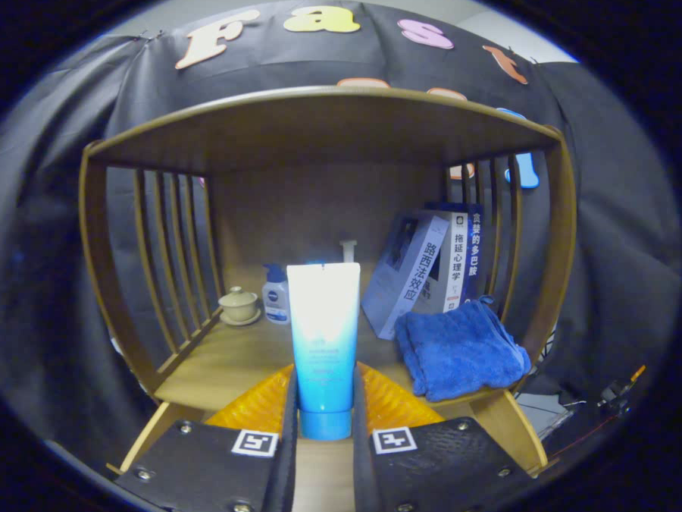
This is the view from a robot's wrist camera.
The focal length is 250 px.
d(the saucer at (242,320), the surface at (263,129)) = 40.8 cm.
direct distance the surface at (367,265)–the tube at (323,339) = 45.1 cm.
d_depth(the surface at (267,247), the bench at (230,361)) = 19.2 cm.
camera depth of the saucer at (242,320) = 46.6 cm.
